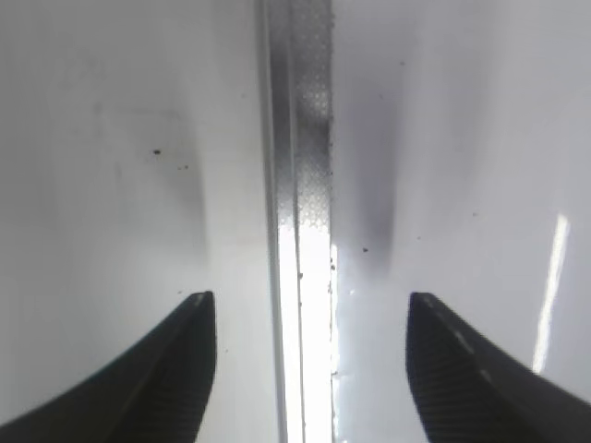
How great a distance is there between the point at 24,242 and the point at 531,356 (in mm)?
181

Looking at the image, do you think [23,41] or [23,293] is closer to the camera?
[23,41]

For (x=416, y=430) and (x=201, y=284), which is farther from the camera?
(x=416, y=430)

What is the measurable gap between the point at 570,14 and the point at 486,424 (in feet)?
0.389

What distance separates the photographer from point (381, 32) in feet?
0.419

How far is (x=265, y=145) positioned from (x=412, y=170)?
46mm

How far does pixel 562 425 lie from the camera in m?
0.063

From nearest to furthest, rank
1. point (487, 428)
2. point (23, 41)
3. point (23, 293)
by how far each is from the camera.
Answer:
point (487, 428), point (23, 41), point (23, 293)

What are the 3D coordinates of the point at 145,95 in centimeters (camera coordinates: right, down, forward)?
(-4.2, -3.1, 12.9)

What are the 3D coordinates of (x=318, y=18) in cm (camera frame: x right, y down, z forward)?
(0.6, -5.1, 12.4)

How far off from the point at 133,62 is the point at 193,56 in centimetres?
1.6

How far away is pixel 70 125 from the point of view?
5.10 inches

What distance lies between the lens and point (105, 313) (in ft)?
0.495

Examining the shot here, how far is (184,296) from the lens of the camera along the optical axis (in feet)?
0.498

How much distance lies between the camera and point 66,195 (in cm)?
13.6

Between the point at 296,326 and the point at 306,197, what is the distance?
4.7 cm

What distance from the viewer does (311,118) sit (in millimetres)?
133

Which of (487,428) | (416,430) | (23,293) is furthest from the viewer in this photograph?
(416,430)

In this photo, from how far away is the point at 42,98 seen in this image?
0.126 meters

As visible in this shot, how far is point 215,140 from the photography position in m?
0.135

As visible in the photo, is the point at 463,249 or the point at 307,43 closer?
the point at 307,43

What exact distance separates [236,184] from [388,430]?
115 mm

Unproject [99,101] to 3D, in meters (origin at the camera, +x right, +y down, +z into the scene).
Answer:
(-0.055, -0.029, 0.128)
